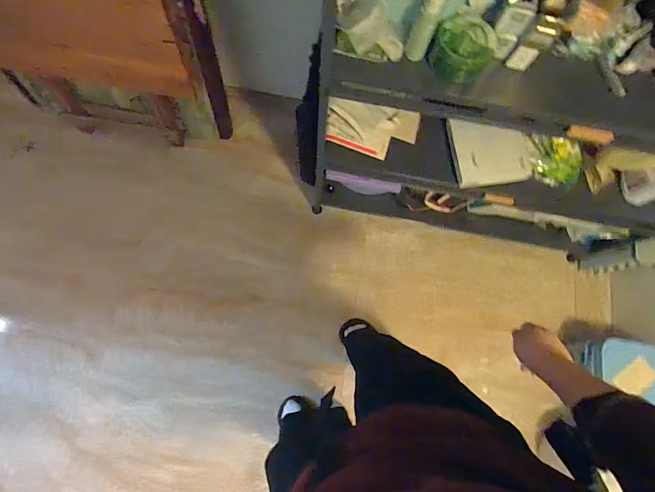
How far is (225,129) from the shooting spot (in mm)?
1383

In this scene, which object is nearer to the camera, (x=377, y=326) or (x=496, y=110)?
(x=496, y=110)

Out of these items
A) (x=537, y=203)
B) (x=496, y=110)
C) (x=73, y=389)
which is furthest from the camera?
(x=73, y=389)

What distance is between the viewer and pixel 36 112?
139.7 centimetres

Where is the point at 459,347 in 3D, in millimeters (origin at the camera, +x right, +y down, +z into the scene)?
(515, 395, 1407)

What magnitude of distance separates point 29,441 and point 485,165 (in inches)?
65.44

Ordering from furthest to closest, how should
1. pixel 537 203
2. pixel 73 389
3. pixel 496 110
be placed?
pixel 73 389
pixel 537 203
pixel 496 110

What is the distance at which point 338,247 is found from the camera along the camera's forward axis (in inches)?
52.88

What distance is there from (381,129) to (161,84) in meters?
0.804

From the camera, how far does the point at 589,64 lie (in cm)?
70.7

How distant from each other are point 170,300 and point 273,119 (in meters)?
0.792

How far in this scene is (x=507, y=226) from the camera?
1342mm

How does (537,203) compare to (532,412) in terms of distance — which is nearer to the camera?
(537,203)

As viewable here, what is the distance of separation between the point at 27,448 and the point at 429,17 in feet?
5.465

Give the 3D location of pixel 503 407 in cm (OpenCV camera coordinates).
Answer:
(64.6, 59.3, 132.4)

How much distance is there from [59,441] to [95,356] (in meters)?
0.284

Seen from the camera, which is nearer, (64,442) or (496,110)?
(496,110)

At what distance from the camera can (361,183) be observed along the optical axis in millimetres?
1240

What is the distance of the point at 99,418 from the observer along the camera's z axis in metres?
1.234

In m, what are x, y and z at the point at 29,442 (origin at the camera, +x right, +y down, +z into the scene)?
(-0.984, 0.649, 1.198)

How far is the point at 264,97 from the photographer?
135.6cm

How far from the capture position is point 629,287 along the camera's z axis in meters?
1.295

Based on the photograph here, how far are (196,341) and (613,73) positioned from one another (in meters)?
1.349
